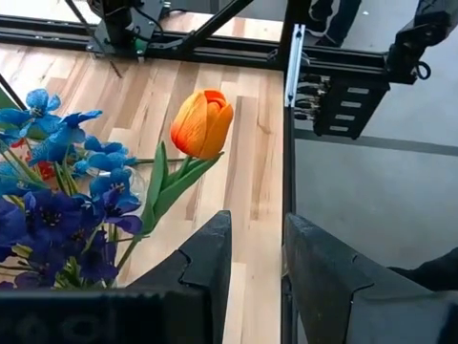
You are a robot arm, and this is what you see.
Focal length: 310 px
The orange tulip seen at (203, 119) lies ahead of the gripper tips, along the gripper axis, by 8.4 cm.
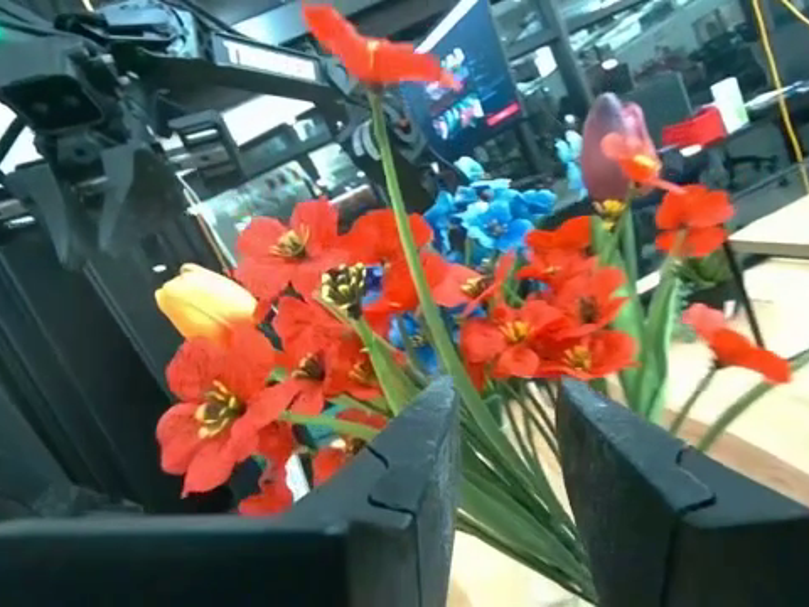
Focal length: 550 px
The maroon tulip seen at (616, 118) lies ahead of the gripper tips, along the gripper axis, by 16.1 cm.
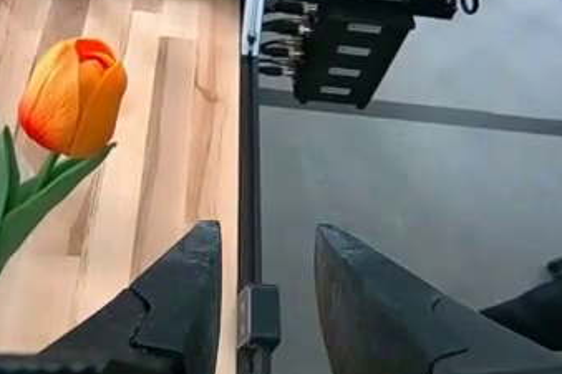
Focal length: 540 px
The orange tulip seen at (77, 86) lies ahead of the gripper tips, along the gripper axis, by 8.0 cm.
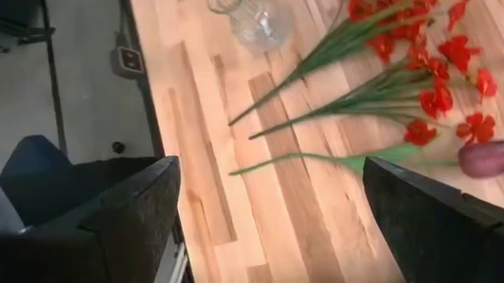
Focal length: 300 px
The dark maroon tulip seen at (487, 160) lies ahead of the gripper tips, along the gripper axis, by 17.0 cm.
